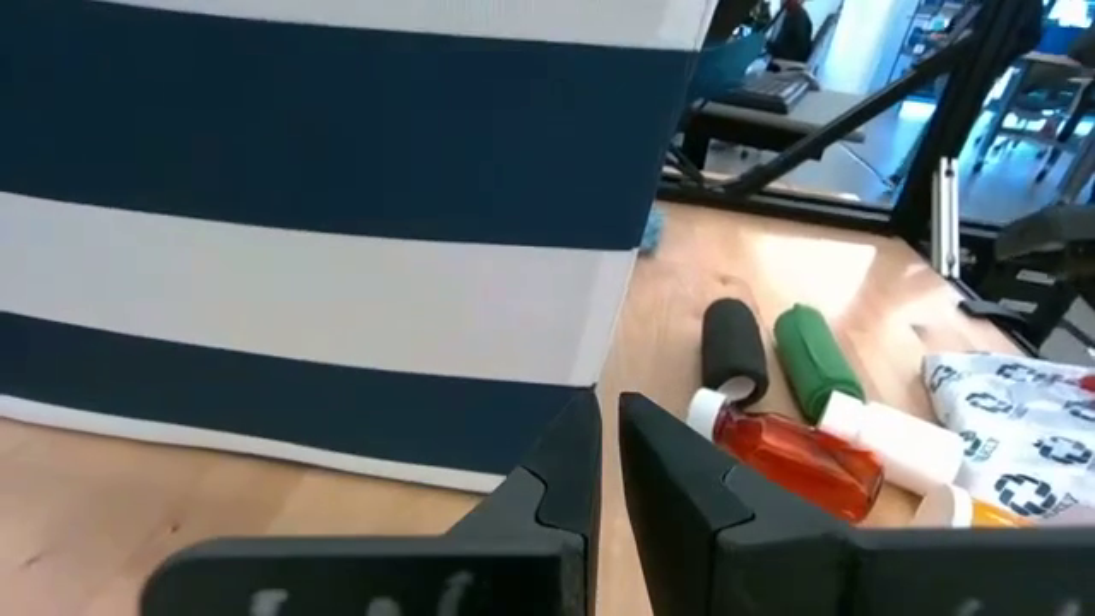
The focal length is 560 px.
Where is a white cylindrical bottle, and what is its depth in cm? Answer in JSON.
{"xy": [917, 447], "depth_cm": 31.5}
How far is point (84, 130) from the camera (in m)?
0.17
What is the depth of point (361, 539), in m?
0.04
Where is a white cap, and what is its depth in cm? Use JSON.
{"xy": [945, 510], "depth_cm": 25.6}
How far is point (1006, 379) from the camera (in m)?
0.39
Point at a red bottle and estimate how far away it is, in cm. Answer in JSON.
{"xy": [808, 461], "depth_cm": 29.7}
